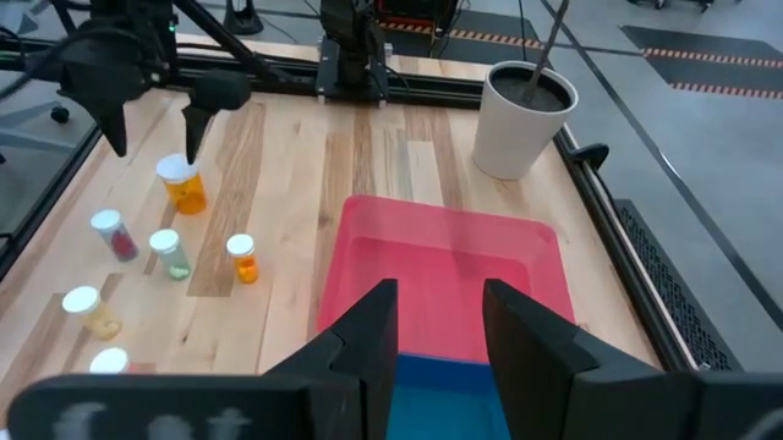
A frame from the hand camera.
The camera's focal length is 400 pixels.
- Up/down (gripper camera) from the gripper's centerline to the blue bin near (444, 401): down
- measured fingertip distance to the pink bin near (433, 246): 43.4 centimeters
- sideways move to the blue bin near (444, 401): right: 3.6 centimeters
- the blue bin near (444, 401) observed depth: 39.6 centimeters
